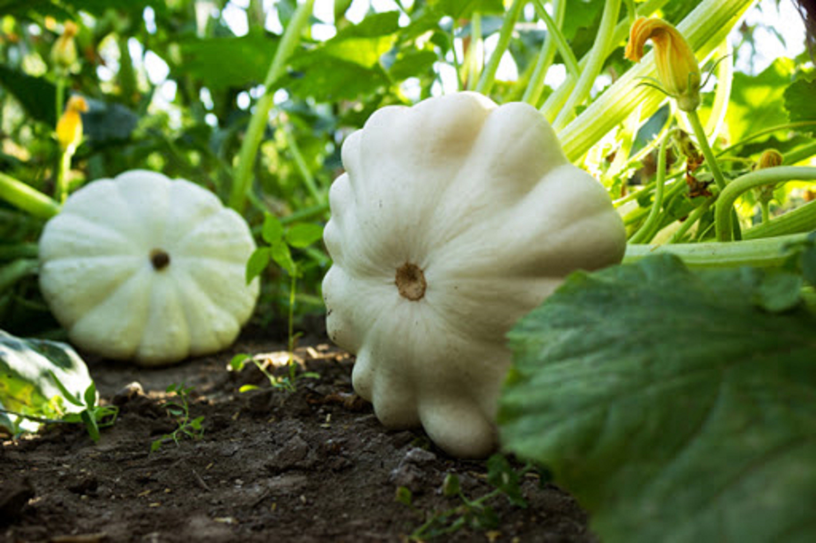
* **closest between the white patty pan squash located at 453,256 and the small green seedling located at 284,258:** the white patty pan squash
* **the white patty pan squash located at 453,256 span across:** 20cm
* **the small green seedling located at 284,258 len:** 11cm
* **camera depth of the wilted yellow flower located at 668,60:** 67cm
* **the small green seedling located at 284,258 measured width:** 5cm
